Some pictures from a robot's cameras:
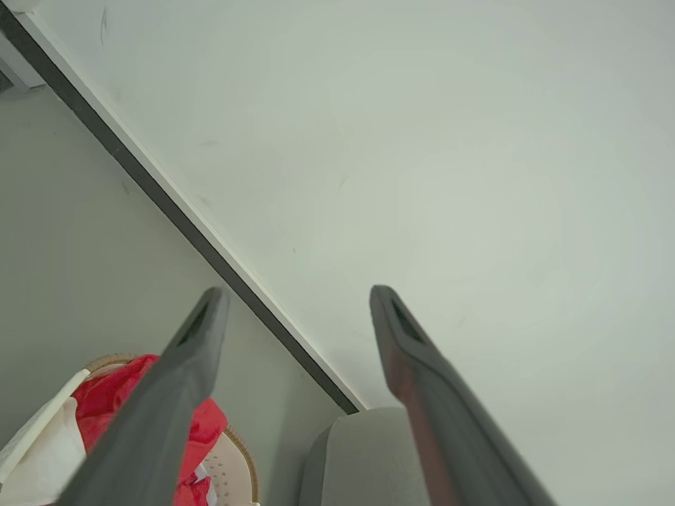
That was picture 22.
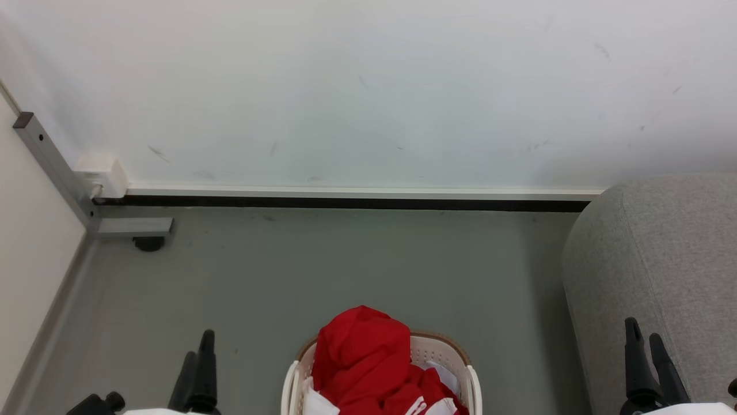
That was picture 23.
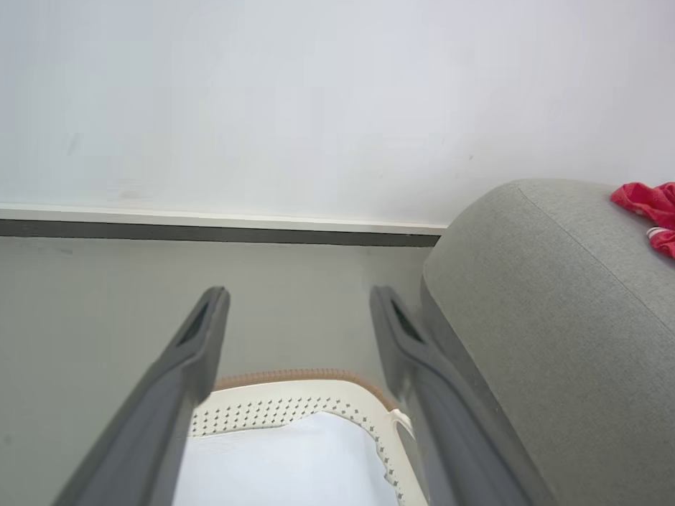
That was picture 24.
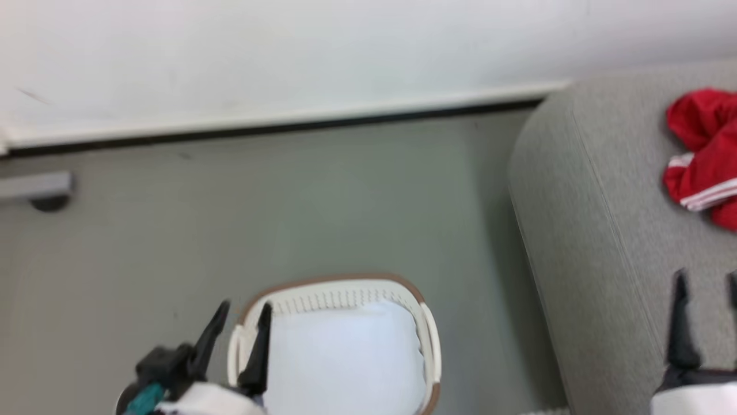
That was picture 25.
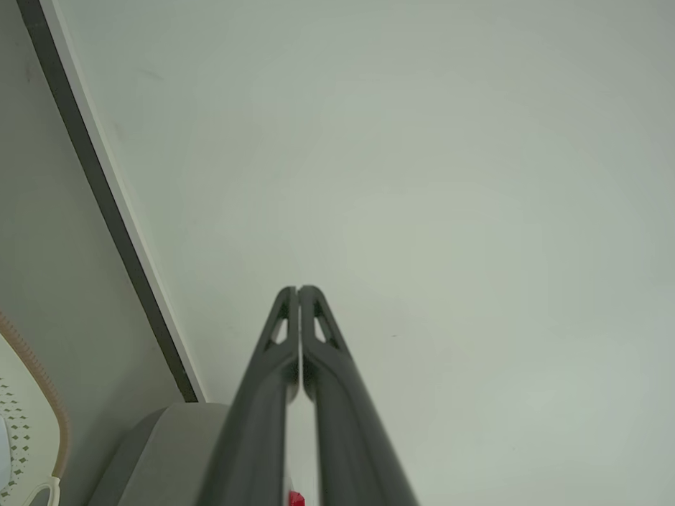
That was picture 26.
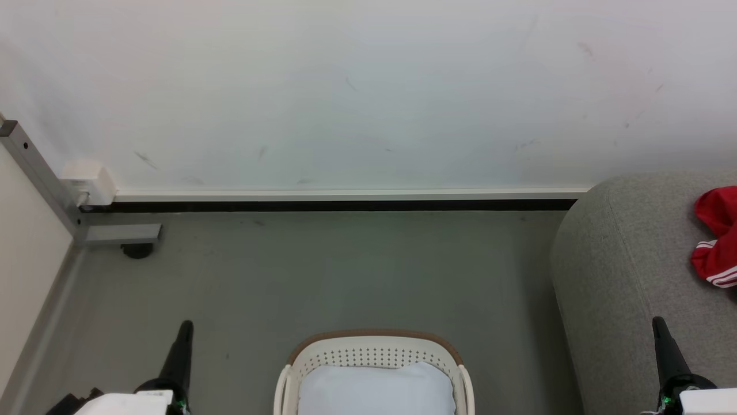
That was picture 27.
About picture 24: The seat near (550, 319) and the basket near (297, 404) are 13.2 inches apart.
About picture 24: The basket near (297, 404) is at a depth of 17.2 inches.
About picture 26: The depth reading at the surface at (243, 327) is 33.2 inches.
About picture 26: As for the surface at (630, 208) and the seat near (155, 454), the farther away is the surface at (630, 208).
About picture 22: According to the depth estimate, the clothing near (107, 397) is 14.5 inches from the camera.
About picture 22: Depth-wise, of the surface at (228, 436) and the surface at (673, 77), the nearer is the surface at (228, 436).
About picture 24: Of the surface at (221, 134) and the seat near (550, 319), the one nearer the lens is the seat near (550, 319).
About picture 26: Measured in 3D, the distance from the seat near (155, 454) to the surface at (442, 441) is 31.9 inches.
